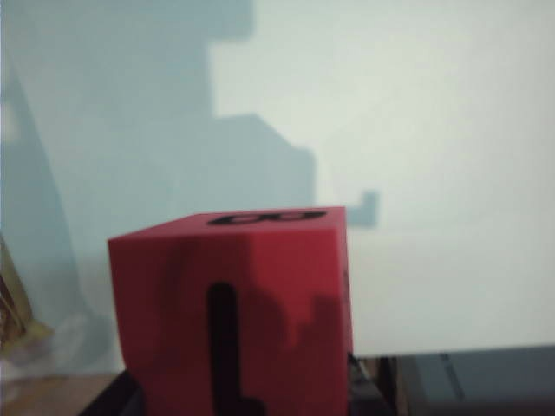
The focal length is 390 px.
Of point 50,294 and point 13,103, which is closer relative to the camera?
point 13,103

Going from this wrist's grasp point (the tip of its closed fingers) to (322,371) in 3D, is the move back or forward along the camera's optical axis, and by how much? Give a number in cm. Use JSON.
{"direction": "back", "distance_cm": 1.9}

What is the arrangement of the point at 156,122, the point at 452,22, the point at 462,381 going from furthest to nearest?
the point at 462,381 > the point at 156,122 > the point at 452,22

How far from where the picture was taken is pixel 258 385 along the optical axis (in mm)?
77

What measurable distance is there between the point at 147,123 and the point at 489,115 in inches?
5.85

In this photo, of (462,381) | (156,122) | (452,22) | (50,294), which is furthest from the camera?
(462,381)

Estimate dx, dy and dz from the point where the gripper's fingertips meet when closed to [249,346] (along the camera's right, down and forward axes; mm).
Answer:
(2, -12, -20)

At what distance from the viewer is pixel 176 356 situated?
7.7 centimetres

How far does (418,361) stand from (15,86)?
554 mm

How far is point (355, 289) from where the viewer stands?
0.657 feet

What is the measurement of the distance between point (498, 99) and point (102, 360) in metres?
0.244

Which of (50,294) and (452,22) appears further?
(50,294)

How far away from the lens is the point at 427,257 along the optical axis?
0.192 metres

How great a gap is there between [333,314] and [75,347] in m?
0.210

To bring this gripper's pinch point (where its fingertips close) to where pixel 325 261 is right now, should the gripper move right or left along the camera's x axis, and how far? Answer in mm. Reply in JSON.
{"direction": "right", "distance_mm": 17}

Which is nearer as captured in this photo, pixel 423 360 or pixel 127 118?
pixel 127 118

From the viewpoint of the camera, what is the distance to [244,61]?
16.7cm

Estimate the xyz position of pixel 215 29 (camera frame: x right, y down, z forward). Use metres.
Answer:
(-0.029, -0.074, 0.163)

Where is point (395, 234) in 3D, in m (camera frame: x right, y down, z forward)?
(0.053, 0.012, 0.188)

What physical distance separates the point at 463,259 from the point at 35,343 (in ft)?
0.782

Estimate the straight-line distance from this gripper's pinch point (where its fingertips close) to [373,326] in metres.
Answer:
0.128

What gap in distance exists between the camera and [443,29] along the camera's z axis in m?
0.157

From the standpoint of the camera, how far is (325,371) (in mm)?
76

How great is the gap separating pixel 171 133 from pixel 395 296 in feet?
0.443

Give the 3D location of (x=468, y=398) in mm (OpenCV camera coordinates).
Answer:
(220, 227, 474)

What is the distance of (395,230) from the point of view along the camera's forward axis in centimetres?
18.8

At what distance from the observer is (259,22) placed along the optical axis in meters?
0.161
